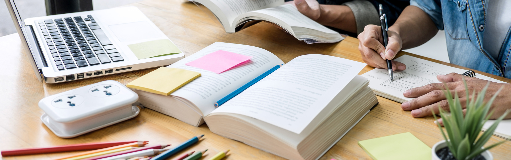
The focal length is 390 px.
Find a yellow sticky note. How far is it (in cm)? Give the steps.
Location: (163, 80)
Endpoints: (126, 86), (200, 74)
Span in the image = √((200 − 126)² + (86 − 74)²) = 75 px
Actual span ≈ 10.1 cm
Depth = focal length × actual span / span in the image = 390 × 10.1 / 75 = 52.5 cm
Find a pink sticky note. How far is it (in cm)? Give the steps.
Location: (218, 61)
Endpoints: (186, 64), (251, 57)
Span in the image = √((251 − 186)² + (64 − 57)²) = 65 px
Actual span ≈ 9.8 cm
Depth = focal length × actual span / span in the image = 390 × 9.8 / 65 = 58.8 cm
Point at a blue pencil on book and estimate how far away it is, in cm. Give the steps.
Location: (245, 86)
Endpoints: (214, 106), (280, 65)
Span in the image = √((280 − 214)² + (106 − 65)²) = 78 px
Actual span ≈ 10.3 cm
Depth = focal length × actual span / span in the image = 390 × 10.3 / 78 = 51.5 cm
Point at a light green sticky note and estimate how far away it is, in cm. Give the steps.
Location: (153, 48)
Endpoints: (130, 48), (178, 48)
Span in the image = 178 − 130 = 48 px
Actual span ≈ 8.3 cm
Depth = focal length × actual span / span in the image = 390 × 8.3 / 48 = 67.4 cm
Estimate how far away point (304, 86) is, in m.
0.479
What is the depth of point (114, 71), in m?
0.612
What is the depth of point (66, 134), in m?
0.463
